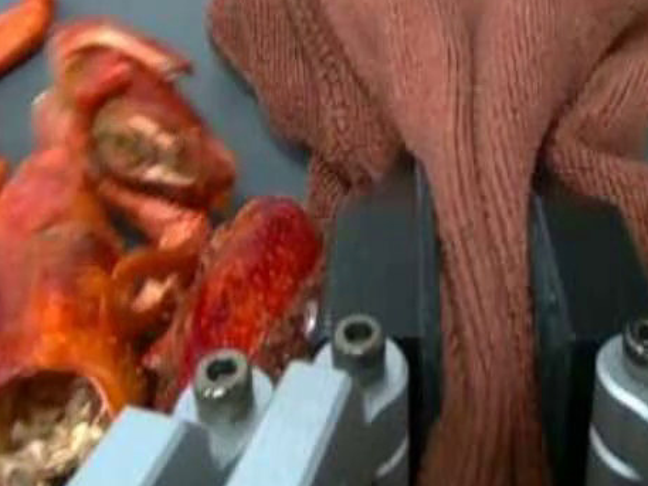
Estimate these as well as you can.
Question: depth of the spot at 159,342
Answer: About 124 millimeters.

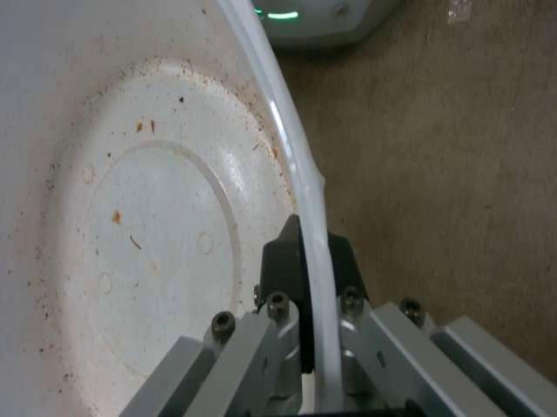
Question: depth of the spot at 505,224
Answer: About 582 millimeters.

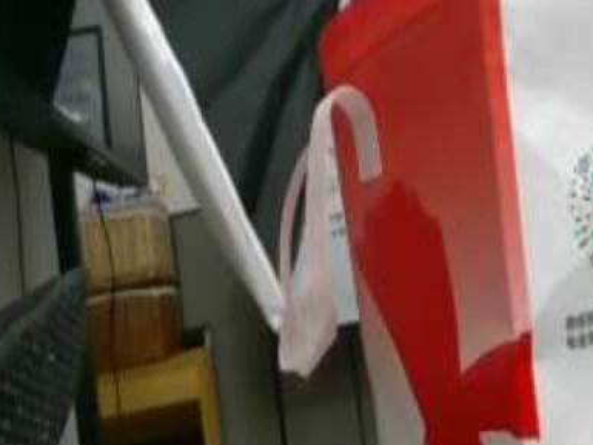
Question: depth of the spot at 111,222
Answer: About 2457 millimeters.

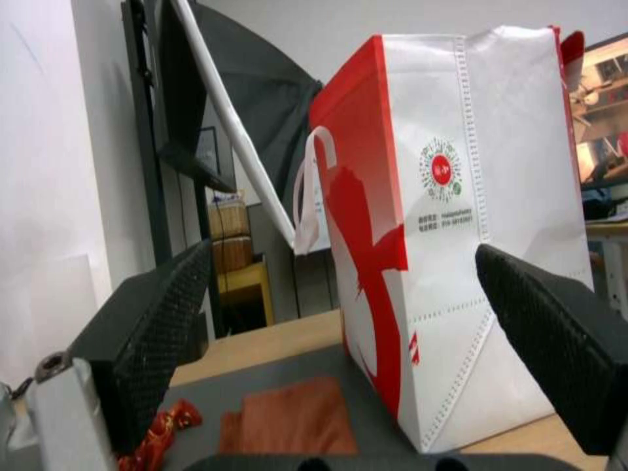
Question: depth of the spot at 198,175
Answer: About 1202 millimeters.

